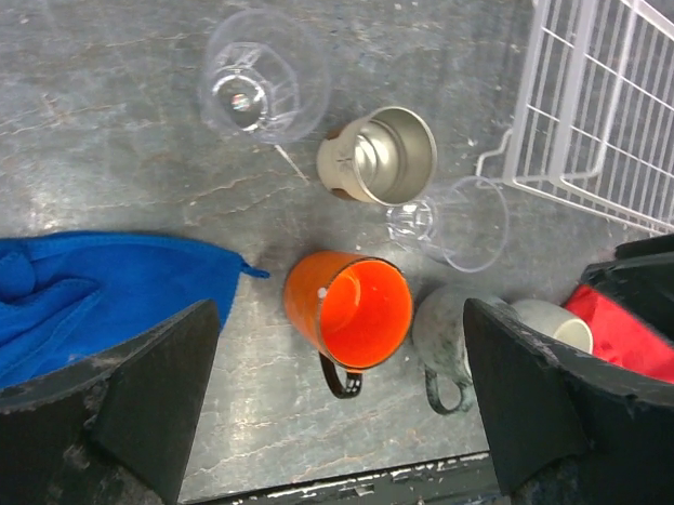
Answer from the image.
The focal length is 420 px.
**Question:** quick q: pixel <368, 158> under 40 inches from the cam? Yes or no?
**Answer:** Yes.

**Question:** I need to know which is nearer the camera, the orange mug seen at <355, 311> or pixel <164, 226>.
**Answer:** Pixel <164, 226>.

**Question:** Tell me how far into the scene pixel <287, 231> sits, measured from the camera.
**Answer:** 15.0 inches.

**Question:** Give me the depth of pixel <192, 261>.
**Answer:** 13.4 inches.

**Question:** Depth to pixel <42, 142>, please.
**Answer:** 11.5 inches.

